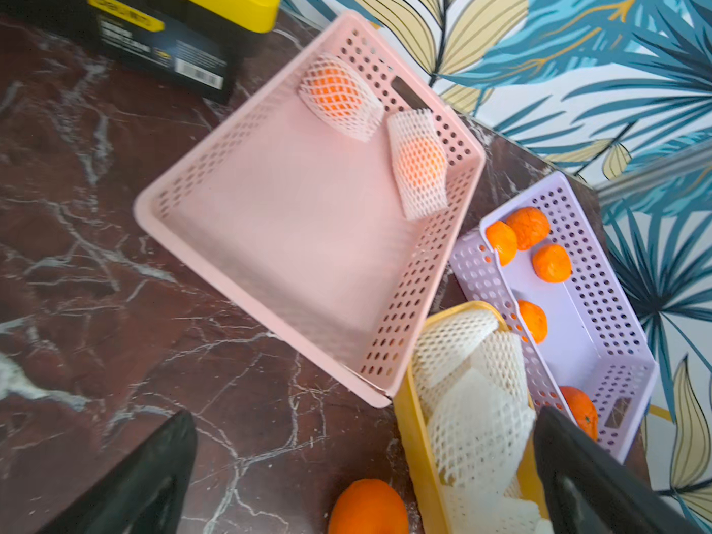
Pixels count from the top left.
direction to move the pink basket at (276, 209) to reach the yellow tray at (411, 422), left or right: right
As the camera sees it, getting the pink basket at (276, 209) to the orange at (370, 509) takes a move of 104 millimeters right, 253 millimeters down and 80 millimeters back.
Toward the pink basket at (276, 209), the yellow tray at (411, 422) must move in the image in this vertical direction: up.
